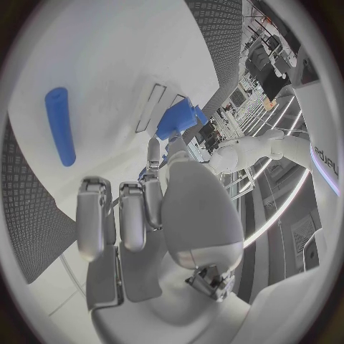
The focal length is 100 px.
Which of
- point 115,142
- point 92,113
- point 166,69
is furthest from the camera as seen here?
point 115,142

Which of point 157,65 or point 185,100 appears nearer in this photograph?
point 157,65

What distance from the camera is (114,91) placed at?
6.1 centimetres

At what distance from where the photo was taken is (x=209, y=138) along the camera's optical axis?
69.97 inches

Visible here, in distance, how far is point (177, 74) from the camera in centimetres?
9.6

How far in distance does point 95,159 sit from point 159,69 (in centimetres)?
11.1

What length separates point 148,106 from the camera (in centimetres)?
10.1

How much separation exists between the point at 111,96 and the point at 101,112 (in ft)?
0.05

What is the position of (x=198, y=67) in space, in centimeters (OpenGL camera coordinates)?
(4.5, 12.5, -10.8)

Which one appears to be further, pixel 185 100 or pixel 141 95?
pixel 185 100

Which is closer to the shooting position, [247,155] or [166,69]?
[166,69]

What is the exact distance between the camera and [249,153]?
299 millimetres

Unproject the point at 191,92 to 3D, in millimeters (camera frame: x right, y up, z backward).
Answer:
(44, 121, -159)

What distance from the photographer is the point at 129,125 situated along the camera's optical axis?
0.357 ft

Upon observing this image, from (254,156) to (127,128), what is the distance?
0.44m

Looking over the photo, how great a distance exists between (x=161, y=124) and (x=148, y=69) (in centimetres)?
6.6

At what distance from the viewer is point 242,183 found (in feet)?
9.01

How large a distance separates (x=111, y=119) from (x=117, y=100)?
0.056 ft

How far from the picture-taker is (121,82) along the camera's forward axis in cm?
6.0

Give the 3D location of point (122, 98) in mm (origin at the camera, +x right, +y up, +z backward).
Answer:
(-42, 54, -73)

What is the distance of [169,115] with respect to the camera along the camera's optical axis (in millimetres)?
121

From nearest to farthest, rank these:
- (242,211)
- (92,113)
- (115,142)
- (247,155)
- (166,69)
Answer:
(92,113) → (166,69) → (115,142) → (247,155) → (242,211)

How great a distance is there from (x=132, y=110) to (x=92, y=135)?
0.05 metres
